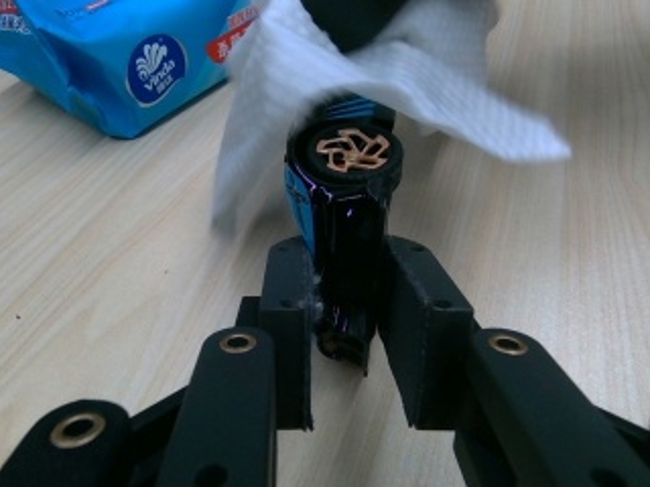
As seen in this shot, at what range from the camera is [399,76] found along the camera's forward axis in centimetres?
11.5

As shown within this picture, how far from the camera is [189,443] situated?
49 millimetres

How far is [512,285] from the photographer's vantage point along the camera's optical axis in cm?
15.1

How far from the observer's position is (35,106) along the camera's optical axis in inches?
10.09

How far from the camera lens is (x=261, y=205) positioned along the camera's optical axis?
0.607 ft

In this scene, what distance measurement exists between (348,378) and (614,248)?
4.13 inches

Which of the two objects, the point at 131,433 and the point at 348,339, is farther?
the point at 348,339

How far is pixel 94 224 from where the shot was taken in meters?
0.185

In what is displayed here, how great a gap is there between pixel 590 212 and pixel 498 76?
0.103 meters

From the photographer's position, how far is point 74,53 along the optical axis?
0.611ft

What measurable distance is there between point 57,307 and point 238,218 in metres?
0.075

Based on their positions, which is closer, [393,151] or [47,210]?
[393,151]

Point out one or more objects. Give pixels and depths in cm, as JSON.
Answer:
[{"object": "small dark cylinder", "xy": [344, 173], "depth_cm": 9.3}, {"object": "wipe", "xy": [384, 70], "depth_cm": 11.7}, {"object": "wooden table", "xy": [29, 264], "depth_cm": 17.2}]

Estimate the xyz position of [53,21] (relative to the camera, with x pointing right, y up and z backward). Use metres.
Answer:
(-0.117, 0.096, -0.184)

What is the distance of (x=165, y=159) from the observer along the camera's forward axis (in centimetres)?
21.1

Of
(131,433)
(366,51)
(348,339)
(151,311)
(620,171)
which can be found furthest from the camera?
(620,171)

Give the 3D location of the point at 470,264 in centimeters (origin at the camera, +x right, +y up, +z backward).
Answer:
(5.1, -0.8, -15.8)

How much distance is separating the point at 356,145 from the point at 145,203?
0.124 m
